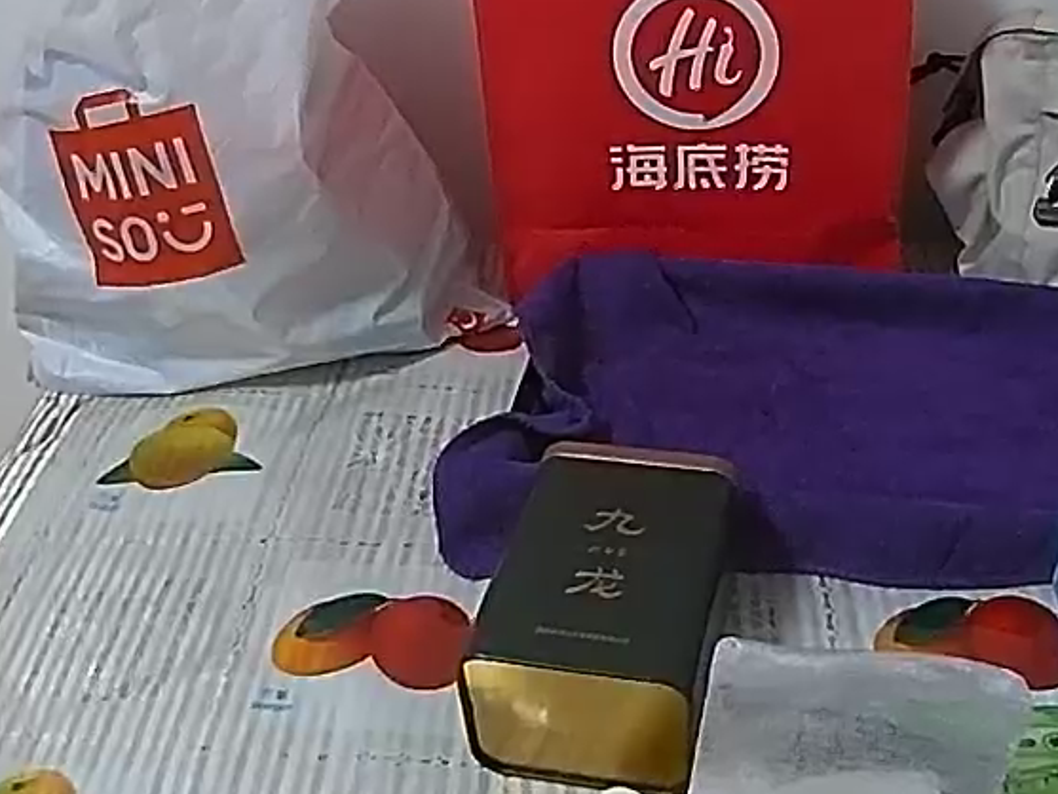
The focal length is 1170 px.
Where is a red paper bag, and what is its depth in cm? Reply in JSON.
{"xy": [696, 56], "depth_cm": 57.6}
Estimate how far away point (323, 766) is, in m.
0.419
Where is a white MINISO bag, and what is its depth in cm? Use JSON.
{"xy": [160, 113], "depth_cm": 48.4}
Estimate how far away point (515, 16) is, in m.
0.567
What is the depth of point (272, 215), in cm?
53.1
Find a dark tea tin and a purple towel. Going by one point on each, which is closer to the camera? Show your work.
Dark tea tin: at (606, 635), depth ≈ 38.6 cm
Purple towel: at (867, 416), depth ≈ 58.3 cm
Depths: 38.6 < 58.3
Closer to the camera: dark tea tin
